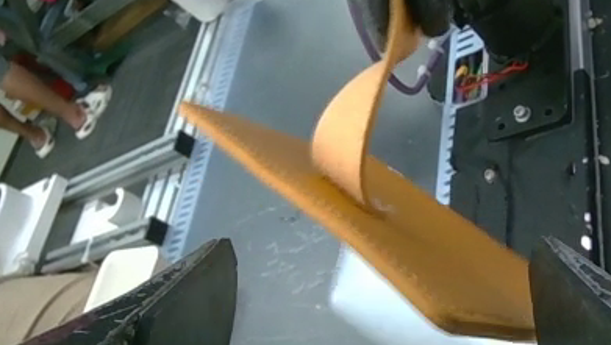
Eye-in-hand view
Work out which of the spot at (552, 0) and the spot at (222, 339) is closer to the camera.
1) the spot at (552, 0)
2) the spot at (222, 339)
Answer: 2
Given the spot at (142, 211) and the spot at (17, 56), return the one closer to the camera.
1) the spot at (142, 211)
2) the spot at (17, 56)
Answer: 1
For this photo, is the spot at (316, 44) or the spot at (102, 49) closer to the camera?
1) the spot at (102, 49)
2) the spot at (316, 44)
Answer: 2
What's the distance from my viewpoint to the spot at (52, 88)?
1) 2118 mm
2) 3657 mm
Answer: 2
